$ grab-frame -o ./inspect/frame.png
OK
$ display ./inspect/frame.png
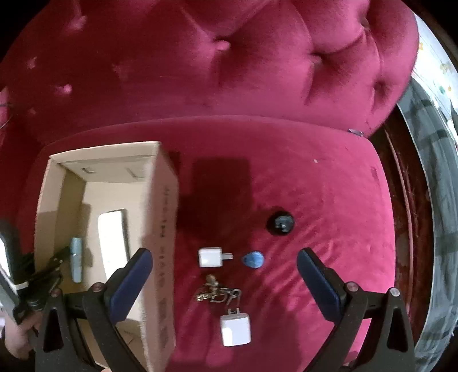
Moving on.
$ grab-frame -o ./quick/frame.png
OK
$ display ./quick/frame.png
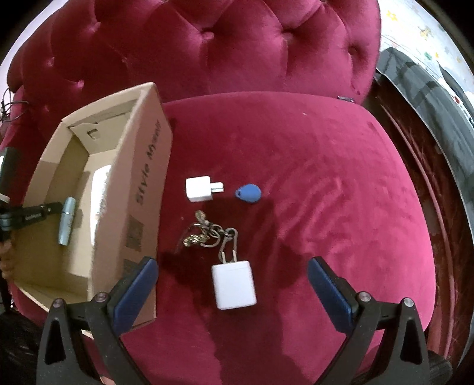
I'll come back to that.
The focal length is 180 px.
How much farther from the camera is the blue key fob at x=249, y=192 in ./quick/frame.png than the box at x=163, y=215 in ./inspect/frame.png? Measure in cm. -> 3.7
